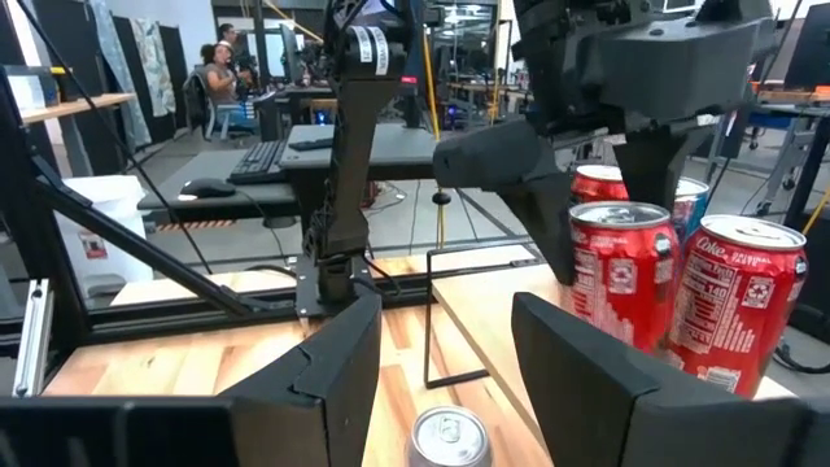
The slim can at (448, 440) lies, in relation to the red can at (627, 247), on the left side of it in the image.
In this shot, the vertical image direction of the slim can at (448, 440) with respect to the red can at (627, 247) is down.
